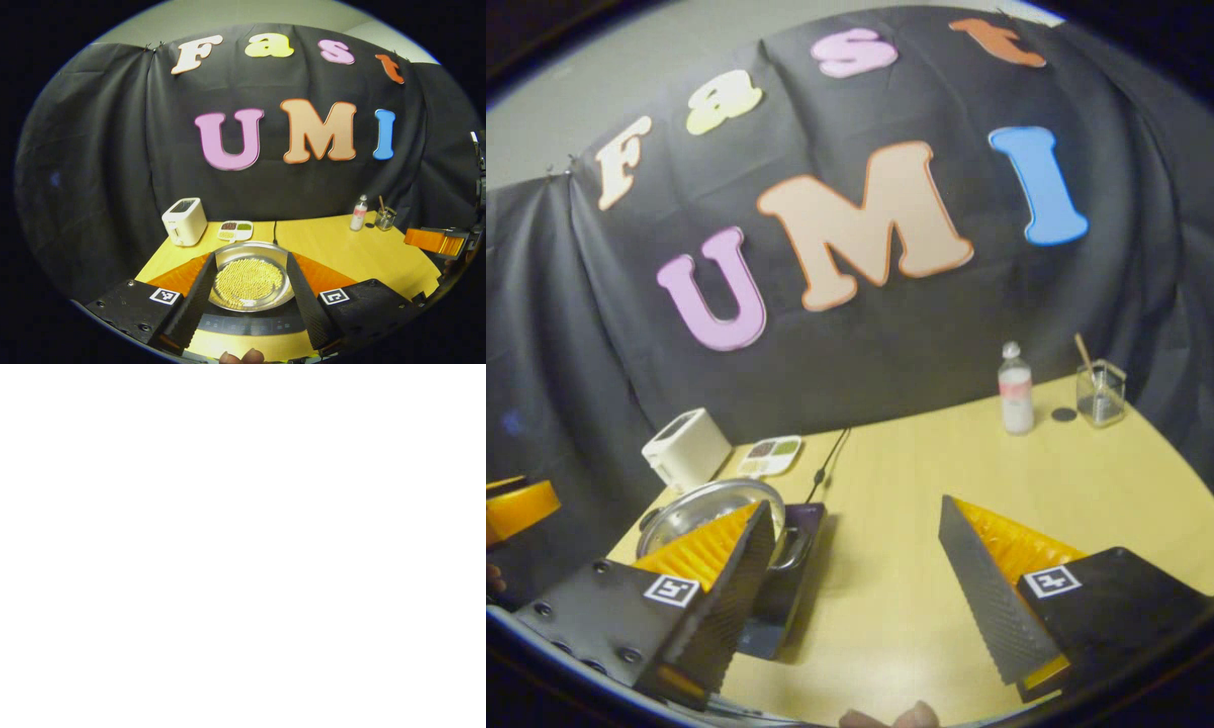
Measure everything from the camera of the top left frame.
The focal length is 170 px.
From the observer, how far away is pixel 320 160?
65.2 cm

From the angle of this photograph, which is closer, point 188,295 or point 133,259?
point 188,295

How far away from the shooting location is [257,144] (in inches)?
26.20

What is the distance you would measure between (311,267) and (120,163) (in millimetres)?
825

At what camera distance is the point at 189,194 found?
779 millimetres

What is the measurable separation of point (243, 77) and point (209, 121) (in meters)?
0.27

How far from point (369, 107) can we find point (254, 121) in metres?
0.57

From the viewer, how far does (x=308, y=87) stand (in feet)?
1.76

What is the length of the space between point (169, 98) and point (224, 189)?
58.8cm

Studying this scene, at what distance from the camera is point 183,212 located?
614 millimetres

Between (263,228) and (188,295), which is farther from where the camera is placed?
(263,228)

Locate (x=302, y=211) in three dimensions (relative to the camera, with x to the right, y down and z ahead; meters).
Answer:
(0.298, 0.164, 0.756)

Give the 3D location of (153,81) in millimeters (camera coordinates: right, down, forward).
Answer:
(-494, -615, 610)

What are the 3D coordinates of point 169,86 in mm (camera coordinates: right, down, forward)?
(-375, -545, 621)

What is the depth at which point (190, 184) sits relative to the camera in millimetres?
762

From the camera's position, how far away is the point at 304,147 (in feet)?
2.08

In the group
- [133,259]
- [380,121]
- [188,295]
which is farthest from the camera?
[133,259]

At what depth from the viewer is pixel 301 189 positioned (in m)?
0.71

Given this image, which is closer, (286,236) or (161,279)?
(161,279)

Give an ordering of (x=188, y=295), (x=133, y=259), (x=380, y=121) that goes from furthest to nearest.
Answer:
(x=133, y=259)
(x=380, y=121)
(x=188, y=295)

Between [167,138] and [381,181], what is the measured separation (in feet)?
3.80

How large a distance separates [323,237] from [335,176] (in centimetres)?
32.7

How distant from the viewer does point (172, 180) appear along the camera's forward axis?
2.503 ft
